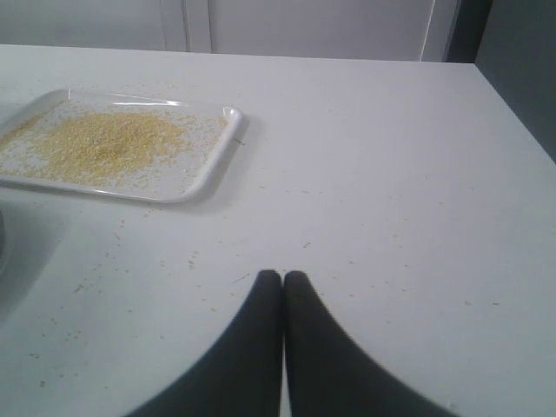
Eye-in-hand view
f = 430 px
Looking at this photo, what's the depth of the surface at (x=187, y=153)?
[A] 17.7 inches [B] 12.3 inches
A
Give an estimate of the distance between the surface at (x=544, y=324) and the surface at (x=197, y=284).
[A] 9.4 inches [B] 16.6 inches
A
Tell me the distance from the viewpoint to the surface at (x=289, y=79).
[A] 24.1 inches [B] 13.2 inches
A
